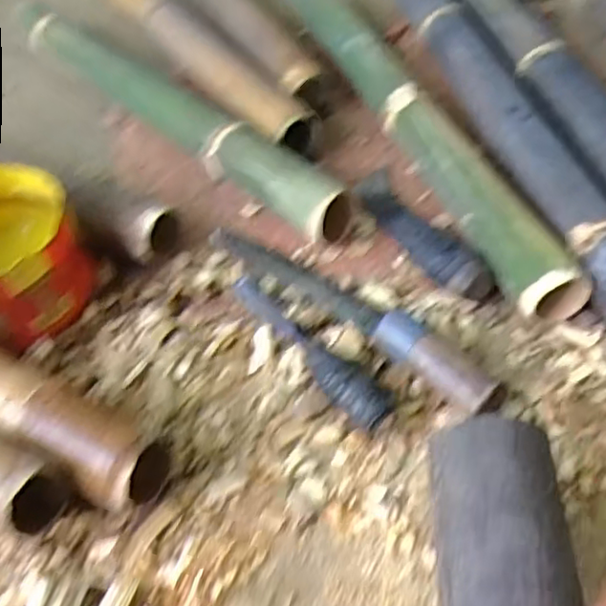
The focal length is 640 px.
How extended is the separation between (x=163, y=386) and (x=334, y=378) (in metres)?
0.147

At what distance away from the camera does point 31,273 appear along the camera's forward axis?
53.5 centimetres

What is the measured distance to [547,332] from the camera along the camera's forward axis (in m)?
0.538

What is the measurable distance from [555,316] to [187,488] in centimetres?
32.7

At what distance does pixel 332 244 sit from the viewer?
0.617 metres

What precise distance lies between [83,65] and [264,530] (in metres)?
0.644

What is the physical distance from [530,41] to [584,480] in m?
0.569

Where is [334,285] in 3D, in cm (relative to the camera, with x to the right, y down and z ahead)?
(2.9, -1.6, 59.2)

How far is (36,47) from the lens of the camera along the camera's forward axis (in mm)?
859

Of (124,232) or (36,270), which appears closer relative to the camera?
(36,270)

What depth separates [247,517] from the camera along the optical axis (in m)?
0.468

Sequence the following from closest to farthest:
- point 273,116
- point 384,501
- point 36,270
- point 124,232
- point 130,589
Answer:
point 130,589, point 384,501, point 36,270, point 124,232, point 273,116

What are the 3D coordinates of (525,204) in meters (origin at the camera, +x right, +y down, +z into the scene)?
(0.201, -0.089, 0.581)

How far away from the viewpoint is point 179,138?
0.711 metres

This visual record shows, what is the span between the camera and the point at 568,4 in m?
0.856

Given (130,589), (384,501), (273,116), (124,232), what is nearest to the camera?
(130,589)

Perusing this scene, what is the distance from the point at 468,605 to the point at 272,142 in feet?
1.508

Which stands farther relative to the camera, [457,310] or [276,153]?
[276,153]

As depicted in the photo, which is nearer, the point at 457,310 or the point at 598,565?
the point at 598,565

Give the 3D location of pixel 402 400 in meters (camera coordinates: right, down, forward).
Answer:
(0.080, 0.078, 0.515)

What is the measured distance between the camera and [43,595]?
0.420 m

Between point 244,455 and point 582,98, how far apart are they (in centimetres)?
48.0

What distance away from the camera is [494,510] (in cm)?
34.8
